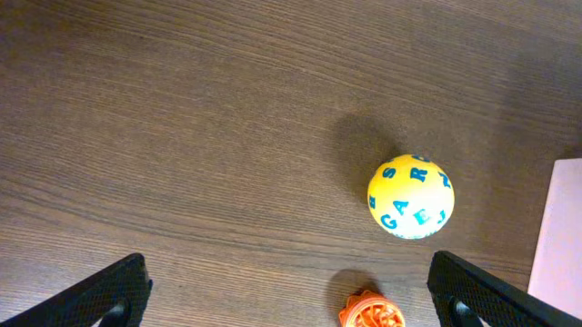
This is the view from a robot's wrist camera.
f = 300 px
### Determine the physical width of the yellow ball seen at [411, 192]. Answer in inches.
approx. 2.4 inches

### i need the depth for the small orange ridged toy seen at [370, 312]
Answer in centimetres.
approx. 24.1 centimetres

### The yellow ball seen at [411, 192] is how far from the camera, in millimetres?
approx. 211 millimetres

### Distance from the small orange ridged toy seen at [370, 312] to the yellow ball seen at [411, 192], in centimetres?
approx. 10.8 centimetres

